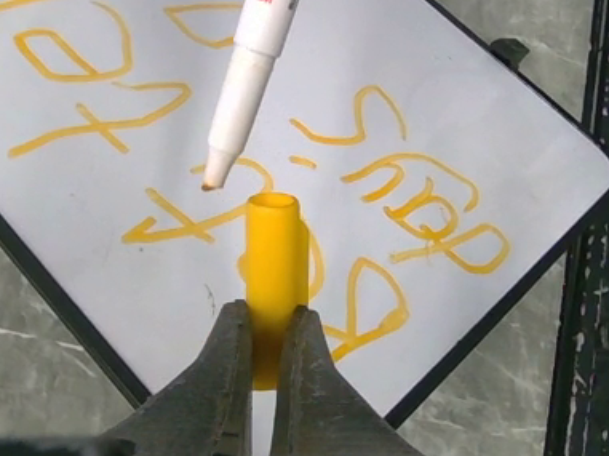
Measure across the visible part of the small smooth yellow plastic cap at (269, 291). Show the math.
Real size ≈ 1.2 cm
Edge pixels: (246, 291), (307, 291)
Apparent size = 307 - 246 = 61 px
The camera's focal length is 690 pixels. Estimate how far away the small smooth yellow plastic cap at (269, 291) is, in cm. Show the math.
Depth = focal length × real size / apparent size = 690 × 1.2 / 61 = 13.6 cm
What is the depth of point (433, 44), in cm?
38.6
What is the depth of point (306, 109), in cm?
31.0
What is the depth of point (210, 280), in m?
0.236
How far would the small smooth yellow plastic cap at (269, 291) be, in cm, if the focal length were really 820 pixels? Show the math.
Depth = focal length × real size / apparent size = 820 × 1.2 / 61 = 16.1 cm
